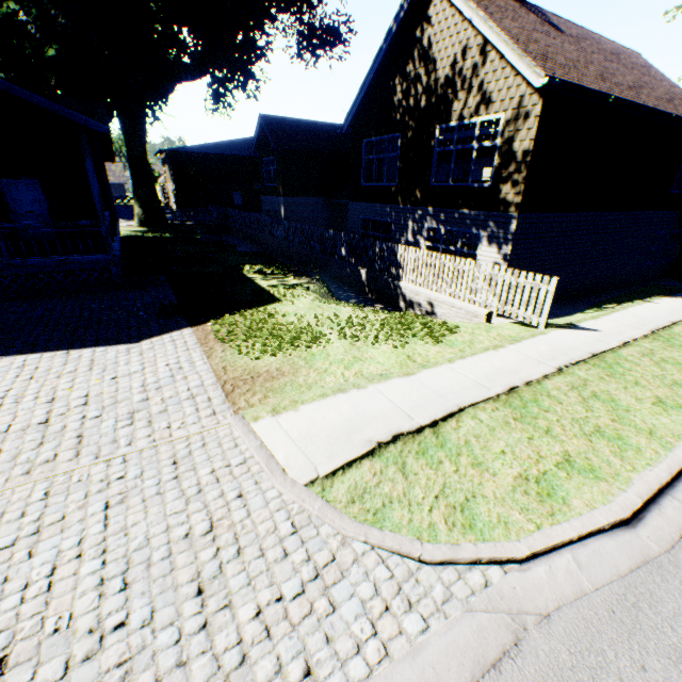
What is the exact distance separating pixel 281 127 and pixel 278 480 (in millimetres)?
28873

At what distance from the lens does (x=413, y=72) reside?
13.4 meters

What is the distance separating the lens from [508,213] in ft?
36.4

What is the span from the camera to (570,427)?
4746 mm

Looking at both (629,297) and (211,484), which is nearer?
(211,484)

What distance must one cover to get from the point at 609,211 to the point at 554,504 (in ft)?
48.7

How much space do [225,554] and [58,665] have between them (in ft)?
3.90

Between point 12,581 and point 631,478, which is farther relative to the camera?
point 631,478

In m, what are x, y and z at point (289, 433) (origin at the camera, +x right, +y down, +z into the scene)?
(-0.69, 1.23, 4.54)

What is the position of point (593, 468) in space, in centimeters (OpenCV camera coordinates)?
(299, 151, 405)

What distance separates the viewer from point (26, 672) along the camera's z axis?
7.48 ft

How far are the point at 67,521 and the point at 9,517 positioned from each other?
2.03ft

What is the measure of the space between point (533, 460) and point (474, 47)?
13.1 metres

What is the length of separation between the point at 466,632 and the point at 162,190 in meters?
66.1

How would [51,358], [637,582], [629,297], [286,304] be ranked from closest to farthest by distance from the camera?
[637,582] < [51,358] < [286,304] < [629,297]

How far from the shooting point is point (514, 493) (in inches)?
145

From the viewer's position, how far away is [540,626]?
8.61 ft

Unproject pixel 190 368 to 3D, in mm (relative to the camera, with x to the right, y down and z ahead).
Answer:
(-2781, 501, 6289)

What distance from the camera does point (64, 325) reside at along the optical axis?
8055mm

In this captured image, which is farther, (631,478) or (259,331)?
(259,331)

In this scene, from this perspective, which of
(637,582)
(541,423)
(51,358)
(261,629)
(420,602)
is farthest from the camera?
(51,358)

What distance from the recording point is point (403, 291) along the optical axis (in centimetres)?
1245

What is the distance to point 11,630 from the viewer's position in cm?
248
